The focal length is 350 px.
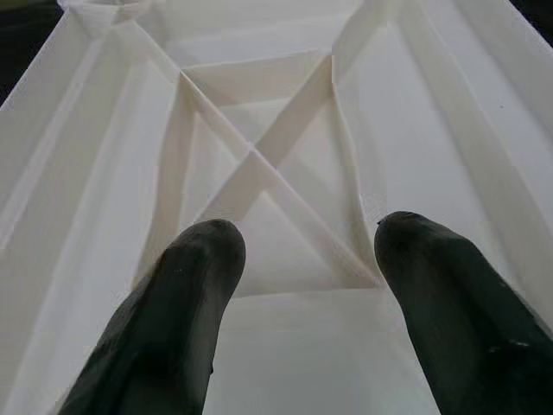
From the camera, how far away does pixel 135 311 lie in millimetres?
61

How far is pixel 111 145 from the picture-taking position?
0.20 m

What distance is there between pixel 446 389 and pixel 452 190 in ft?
0.35

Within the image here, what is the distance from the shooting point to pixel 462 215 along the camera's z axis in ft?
0.49

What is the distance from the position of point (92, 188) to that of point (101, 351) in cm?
14.2

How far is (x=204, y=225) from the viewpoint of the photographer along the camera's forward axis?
9.0 cm

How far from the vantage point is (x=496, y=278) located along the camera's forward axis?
0.212 feet

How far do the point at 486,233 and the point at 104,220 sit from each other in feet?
0.56

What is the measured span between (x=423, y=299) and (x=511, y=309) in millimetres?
19

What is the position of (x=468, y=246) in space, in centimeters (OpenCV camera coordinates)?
(4.0, 0.9, 7.3)

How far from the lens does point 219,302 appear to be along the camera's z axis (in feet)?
0.27

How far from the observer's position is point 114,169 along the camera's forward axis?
0.19 meters

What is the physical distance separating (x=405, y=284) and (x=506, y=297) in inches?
1.04

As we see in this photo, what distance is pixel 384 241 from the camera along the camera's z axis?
0.10m

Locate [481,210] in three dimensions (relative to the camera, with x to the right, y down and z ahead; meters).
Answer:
(0.087, 0.002, 0.148)

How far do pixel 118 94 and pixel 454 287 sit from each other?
217mm

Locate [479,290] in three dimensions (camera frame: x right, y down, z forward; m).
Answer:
(0.036, 0.015, 0.062)

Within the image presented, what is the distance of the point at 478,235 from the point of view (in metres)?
0.14
